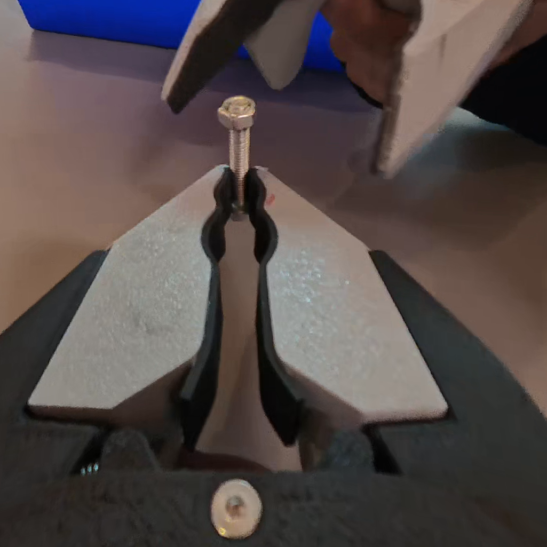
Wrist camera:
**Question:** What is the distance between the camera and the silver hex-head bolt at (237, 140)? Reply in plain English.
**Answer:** From where the picture was taken, the silver hex-head bolt at (237, 140) is about 0.116 m away.

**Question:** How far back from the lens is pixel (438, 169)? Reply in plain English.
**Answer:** The range from the camera to pixel (438, 169) is 0.265 m.

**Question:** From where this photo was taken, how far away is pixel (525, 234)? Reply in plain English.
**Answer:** From where the picture was taken, pixel (525, 234) is about 0.245 m away.

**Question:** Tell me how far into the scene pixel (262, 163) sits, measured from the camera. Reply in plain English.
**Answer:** Pixel (262, 163) appears at a camera distance of 0.252 m.

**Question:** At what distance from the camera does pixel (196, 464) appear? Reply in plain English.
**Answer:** Pixel (196, 464) lies at roughly 0.169 m from the camera.

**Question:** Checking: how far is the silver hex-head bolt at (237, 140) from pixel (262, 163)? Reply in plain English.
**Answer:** Between the silver hex-head bolt at (237, 140) and pixel (262, 163), the distance is 0.140 m.

